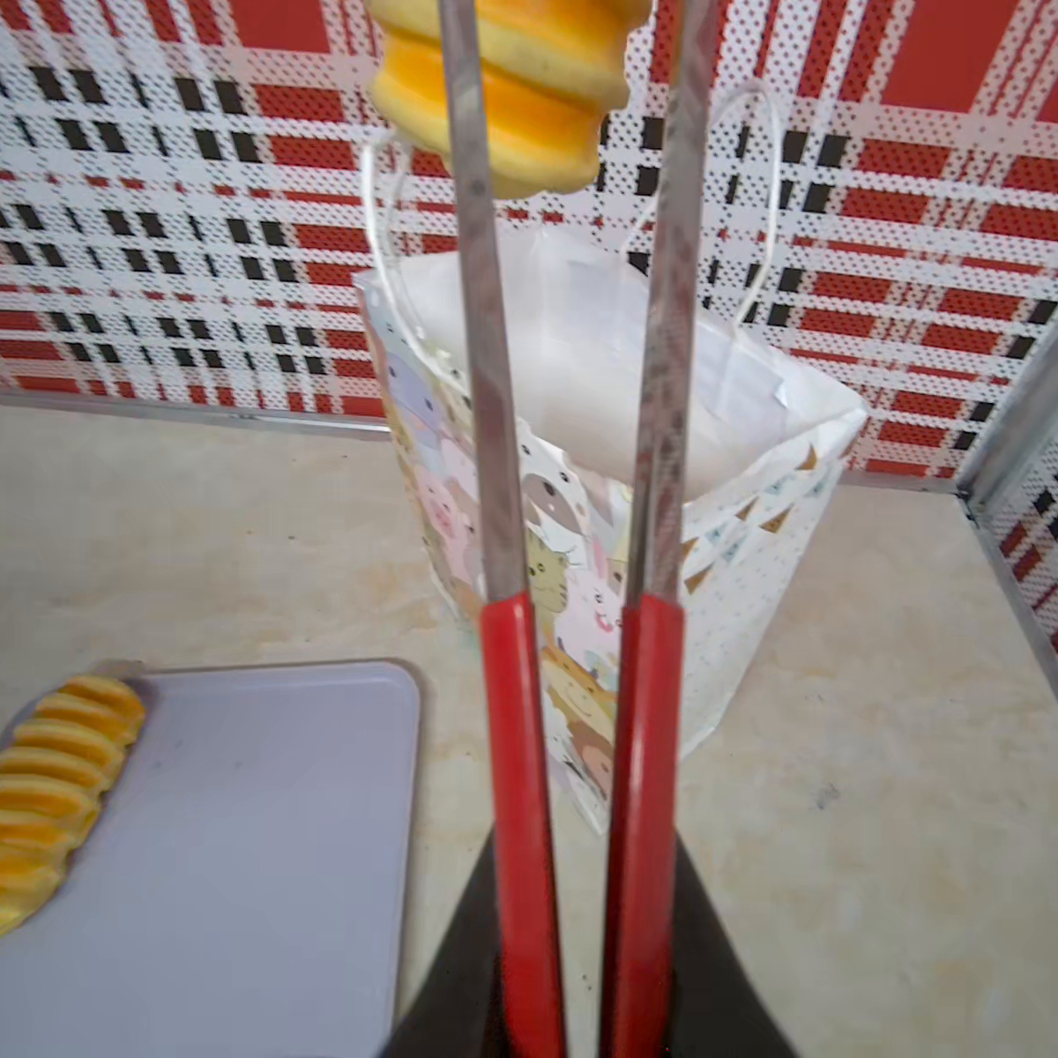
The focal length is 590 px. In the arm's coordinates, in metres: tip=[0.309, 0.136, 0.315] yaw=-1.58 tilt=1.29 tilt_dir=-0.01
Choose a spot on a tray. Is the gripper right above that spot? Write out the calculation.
Tray: at (214, 938)
Going straight down, the gripper lands at: (575, 855)
Offset right in the image ~ -0.197 m
Offset up in the image ~ 0.059 m (measured in the arm's xy plane; from this camera angle, the point appears below the landing spot)
Image right, in the arm's axes = (cos(yaw), sin(yaw)) = (cos(-1.58), sin(-1.58)) = (-0.009, -1.000)
Image up, in the arm's axes = (-sin(yaw), cos(yaw)) = (1.000, -0.009)
Move = offset right * image right + offset up * image up = -0.197 * (-0.009, -1.000) + 0.059 * (1.000, -0.009) = (0.061, 0.196) m
New position = tip + move = (0.309, 0.136) + (0.061, 0.196) = (0.370, 0.332) m
Length of the move = sqrt(0.061**2 + 0.196**2) = 0.205 m
Lined up (within 0.02 m)? 0.205 >= 0.02, so no
